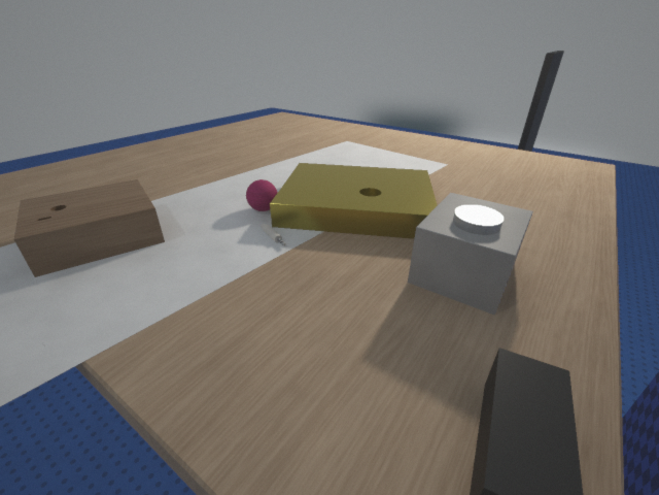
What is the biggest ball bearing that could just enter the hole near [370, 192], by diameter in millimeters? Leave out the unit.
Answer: 27
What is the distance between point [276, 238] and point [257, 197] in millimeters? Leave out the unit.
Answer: 73
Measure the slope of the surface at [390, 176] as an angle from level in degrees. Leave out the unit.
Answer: 0
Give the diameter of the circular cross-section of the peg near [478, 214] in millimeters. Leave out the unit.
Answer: 38
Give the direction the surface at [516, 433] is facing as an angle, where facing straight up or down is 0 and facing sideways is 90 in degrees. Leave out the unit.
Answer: 0
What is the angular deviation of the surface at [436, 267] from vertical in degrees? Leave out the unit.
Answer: 0
